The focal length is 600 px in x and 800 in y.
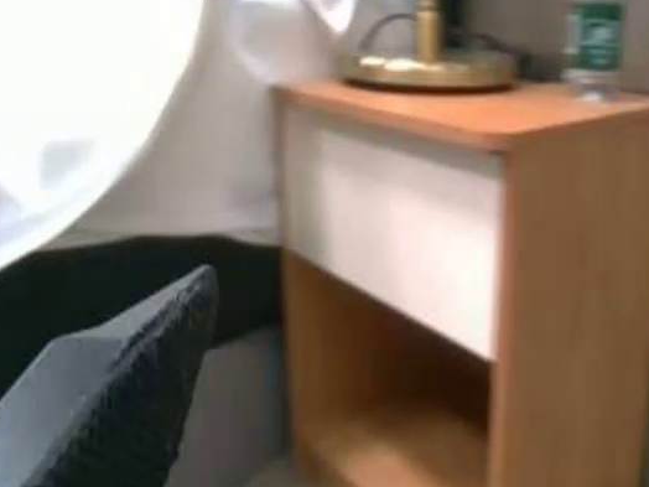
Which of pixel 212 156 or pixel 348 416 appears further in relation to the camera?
pixel 348 416

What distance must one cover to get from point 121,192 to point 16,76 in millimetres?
131

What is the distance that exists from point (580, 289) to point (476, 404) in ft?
1.223

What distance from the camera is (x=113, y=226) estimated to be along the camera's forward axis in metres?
0.685

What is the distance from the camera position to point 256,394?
2.879 ft

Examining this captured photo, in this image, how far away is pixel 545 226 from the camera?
0.525 metres

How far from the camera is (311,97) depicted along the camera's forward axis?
2.201ft

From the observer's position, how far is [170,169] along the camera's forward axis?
71.4 centimetres

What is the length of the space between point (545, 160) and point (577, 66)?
16.8cm

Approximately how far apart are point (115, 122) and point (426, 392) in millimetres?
564

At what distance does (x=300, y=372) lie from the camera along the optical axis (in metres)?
0.880

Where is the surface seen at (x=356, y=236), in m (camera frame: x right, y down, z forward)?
(0.037, -0.006, 0.670)

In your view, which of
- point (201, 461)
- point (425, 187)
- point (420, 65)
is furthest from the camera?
point (201, 461)

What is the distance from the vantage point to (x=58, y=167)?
588mm

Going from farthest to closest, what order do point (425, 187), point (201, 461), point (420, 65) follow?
point (201, 461) > point (420, 65) > point (425, 187)

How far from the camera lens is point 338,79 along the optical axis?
779mm

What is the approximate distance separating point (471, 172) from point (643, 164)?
0.763 ft

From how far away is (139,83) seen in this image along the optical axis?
615 millimetres

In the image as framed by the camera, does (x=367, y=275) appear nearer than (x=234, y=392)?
Yes

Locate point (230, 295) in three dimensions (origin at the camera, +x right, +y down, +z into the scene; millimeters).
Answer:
(-117, 51, 811)

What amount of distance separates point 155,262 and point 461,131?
39.8 cm

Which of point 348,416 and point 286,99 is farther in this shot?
point 348,416

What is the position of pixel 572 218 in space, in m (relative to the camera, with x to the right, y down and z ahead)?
(0.236, -0.018, 0.546)
